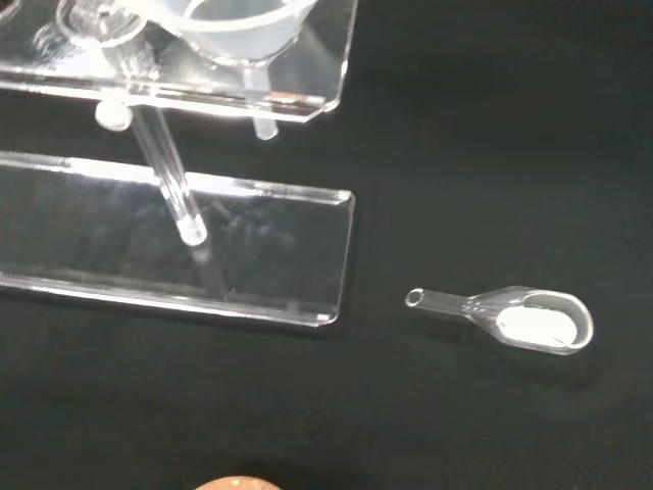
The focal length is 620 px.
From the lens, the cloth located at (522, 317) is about 36.9 centimeters away.
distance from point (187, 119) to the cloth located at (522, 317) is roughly 27.2 centimeters
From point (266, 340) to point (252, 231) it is 7.7 centimeters.
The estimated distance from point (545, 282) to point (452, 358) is 8.0 centimeters.
